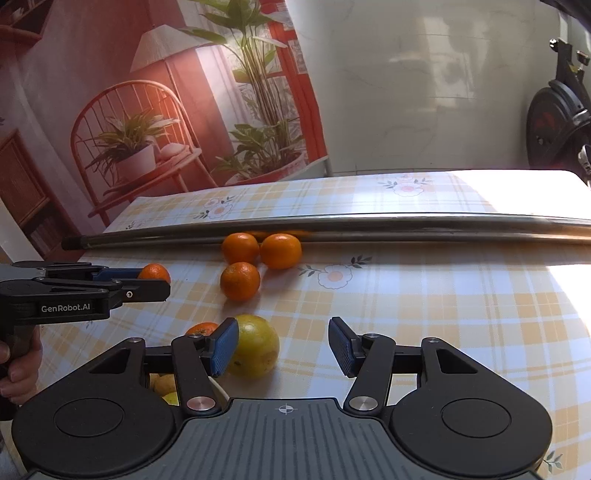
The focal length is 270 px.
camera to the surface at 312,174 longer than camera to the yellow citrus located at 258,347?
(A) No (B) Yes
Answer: B
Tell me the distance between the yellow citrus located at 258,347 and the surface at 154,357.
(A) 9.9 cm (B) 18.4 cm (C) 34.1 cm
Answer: A
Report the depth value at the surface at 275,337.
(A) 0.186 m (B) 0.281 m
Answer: A
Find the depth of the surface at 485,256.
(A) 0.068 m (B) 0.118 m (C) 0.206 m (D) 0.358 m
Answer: C
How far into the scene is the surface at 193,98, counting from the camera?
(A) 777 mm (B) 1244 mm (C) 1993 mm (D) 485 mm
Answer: A
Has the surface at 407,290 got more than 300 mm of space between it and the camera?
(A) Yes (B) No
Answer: B
